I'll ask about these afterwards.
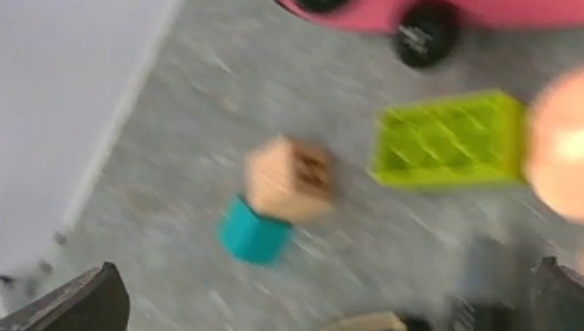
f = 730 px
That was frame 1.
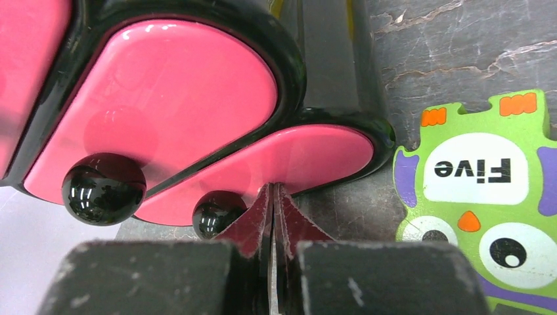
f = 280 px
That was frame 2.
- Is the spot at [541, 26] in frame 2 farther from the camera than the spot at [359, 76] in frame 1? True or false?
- False.
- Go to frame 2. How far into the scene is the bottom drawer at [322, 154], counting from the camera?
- 0.116 meters.
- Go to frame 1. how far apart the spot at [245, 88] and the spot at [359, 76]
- 0.096 meters.
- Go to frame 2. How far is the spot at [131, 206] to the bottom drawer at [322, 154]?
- 0.083 meters.
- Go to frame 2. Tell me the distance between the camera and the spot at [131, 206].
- 0.119 meters.
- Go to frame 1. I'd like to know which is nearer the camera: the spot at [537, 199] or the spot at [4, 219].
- The spot at [537, 199].
